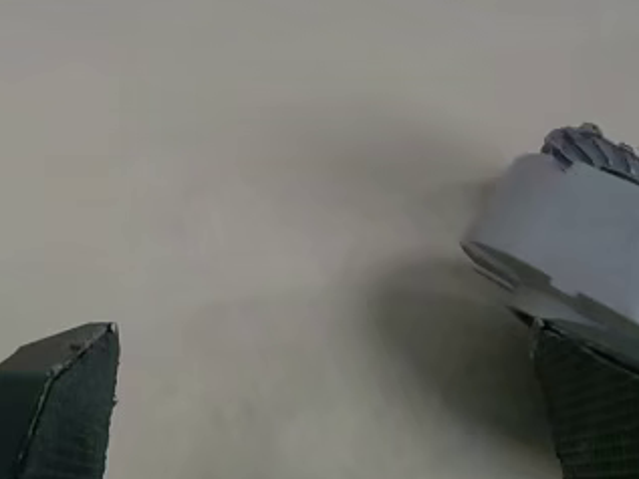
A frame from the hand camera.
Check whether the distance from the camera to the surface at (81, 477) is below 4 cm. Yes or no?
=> No
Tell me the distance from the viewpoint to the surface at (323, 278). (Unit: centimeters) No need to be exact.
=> 23 cm
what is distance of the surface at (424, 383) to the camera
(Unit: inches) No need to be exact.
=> 8 in
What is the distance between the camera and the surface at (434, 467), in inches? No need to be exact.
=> 7 in
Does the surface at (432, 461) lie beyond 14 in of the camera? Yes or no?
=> No
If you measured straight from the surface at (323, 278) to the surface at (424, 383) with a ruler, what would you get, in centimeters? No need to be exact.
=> 4 cm
